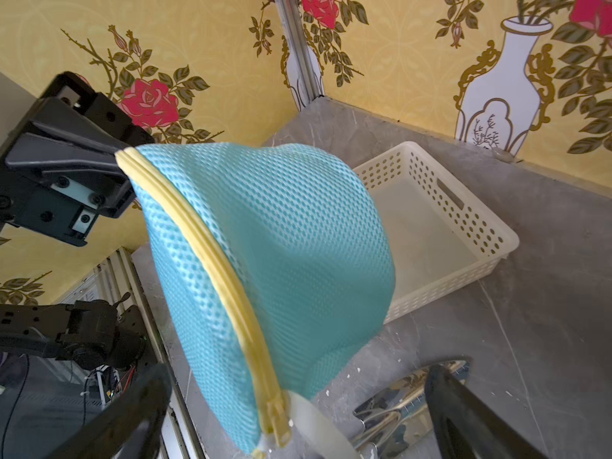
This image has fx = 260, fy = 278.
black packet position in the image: no black packet in view
the spot at pixel (189, 150) distance from viewpoint: 12.6cm
the white perforated basket observed depth: 45.4cm
distance camera to the bag at (276, 246): 12.6cm
